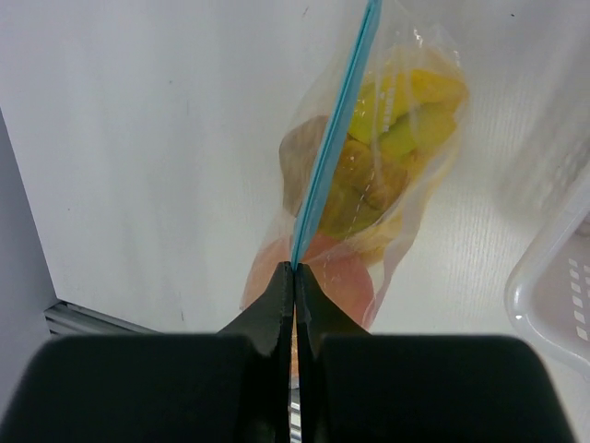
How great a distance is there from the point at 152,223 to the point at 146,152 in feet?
0.296

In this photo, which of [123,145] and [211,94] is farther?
[123,145]

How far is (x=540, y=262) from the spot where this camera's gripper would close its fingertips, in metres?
0.140

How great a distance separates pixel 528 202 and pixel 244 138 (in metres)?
0.255

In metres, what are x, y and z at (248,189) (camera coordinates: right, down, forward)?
(-0.053, -0.037, 0.378)

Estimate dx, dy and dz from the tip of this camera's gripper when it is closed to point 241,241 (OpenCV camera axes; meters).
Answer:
(-0.062, -0.002, 0.256)

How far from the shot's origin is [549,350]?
0.207 metres

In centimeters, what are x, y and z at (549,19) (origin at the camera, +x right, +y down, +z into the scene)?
(16.5, -13.5, 23.5)

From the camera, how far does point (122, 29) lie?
375 mm

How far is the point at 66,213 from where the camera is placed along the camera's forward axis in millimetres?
522

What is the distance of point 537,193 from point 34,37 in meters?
0.563

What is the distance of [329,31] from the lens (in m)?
0.294

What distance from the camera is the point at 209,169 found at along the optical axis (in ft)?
1.278

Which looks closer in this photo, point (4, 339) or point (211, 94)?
point (211, 94)

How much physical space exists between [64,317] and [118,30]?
1.607 feet

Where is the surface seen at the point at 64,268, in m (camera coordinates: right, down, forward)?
(-0.376, 0.068, 0.573)

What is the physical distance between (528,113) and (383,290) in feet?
0.624

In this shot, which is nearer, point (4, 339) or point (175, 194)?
point (175, 194)

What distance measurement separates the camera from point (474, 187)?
0.948 feet

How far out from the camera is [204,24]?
0.336 metres

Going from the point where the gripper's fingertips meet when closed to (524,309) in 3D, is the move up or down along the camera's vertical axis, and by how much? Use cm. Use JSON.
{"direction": "down", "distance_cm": 2.9}

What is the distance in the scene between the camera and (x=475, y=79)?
26.3 centimetres

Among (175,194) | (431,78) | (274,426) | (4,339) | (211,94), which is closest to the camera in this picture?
(274,426)

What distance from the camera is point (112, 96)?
0.412 metres

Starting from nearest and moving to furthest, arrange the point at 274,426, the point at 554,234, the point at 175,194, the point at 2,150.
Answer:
the point at 274,426
the point at 554,234
the point at 175,194
the point at 2,150

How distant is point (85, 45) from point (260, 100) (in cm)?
23.2

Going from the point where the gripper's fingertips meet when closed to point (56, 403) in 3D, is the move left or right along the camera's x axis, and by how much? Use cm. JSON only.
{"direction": "left", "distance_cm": 1.9}
